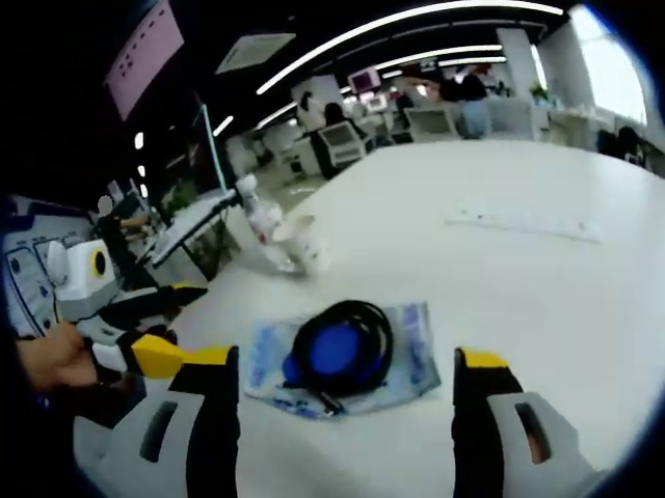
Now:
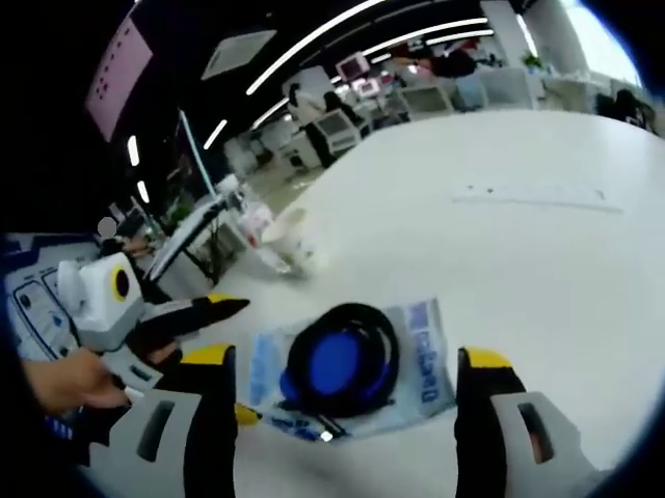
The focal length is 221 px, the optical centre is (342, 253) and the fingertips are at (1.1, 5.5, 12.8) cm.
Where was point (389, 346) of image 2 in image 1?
[384, 337]
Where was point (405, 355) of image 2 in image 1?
[398, 345]
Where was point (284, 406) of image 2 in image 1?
[285, 386]
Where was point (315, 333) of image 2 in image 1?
[317, 325]
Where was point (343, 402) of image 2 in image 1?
[341, 382]
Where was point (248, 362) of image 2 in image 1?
[252, 348]
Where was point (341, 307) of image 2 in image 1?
[343, 303]
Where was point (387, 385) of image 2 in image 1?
[382, 370]
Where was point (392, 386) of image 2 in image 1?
[386, 370]
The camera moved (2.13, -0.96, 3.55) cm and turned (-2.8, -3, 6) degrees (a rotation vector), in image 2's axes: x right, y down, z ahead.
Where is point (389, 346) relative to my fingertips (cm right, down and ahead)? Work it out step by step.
Match in image 1: (384, 337)
Lens distortion: small
Without the rotation = (384, 337) rotated by (2.8, 3, -6) degrees = (403, 320)
Disparity in y = 320 - 346 = -26 px
Pixels from centre = 320 - 253 = 67 px
Depth = (focal length · move down - pixels from centre · move ahead) / disparity = (221 · (-0.96) - 67 · 3.55) / (-26) = (-212.16 - 237.85) / (-26) = -450.01 / (-26) = 17.3 cm
Right of the camera ≈ 3.9 cm
Down from the camera ≈ 7.9 cm
From the fingertips = (right, down, depth) - fingertips = (3.9, 7.9, 17.3) - (1.1, 5.5, 12.8) = (2.8, 2.4, 4.5) cm
Between the fingers? no
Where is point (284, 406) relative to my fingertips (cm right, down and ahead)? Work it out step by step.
Match in image 1: (285, 386)
Lens distortion: too large to triangulate
Estimated depth ≈ 15.1 cm
Right of the camera ≈ -5.0 cm
Down from the camera ≈ 13.2 cm
From the fingertips = (right, down, depth) - fingertips = (-5.0, 13.2, 15.1) - (1.1, 5.5, 12.8) = (-6.1, 7.7, 2.3) cm
Between the fingers? no
